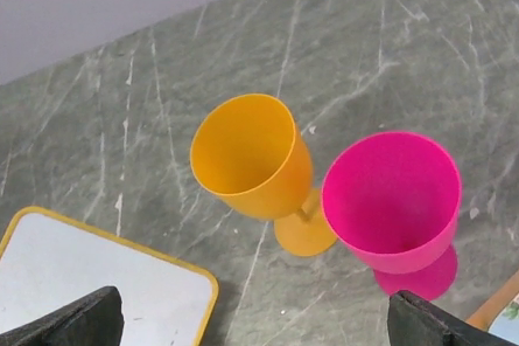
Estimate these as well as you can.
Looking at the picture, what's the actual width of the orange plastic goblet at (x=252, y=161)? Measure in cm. Around 7.3 centimeters, I'd say.
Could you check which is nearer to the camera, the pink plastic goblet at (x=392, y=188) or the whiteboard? That would be the pink plastic goblet.
